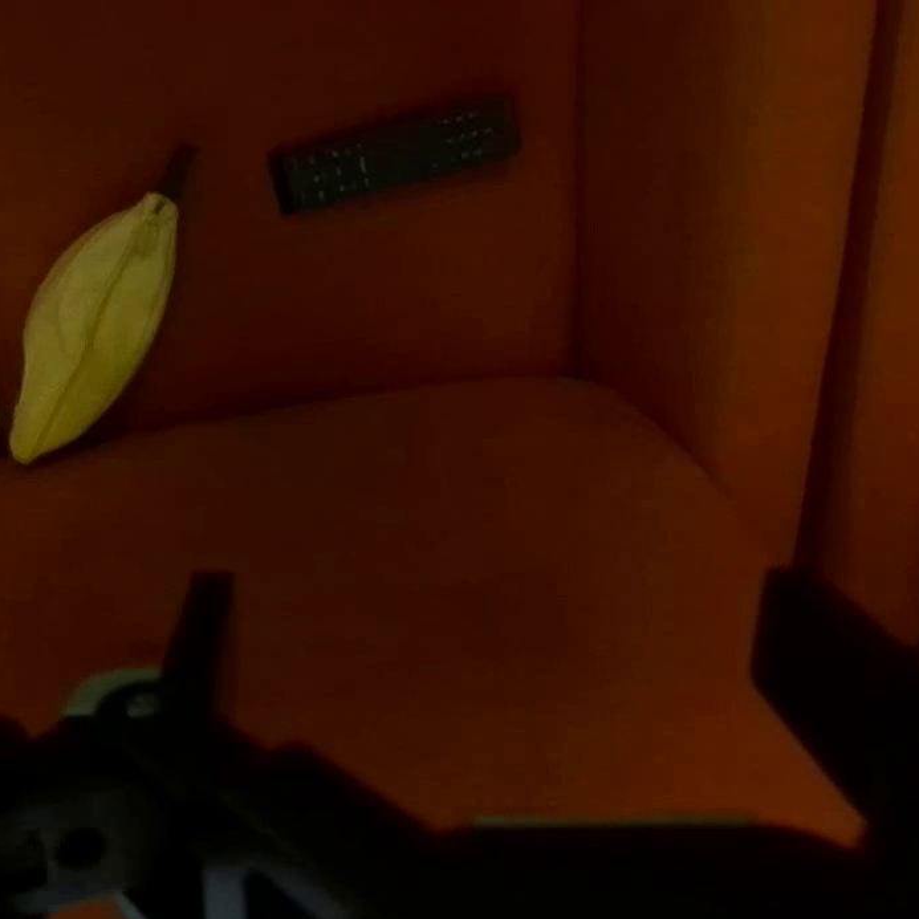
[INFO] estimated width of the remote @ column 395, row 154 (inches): 1.8
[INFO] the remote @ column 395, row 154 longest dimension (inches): 7.2
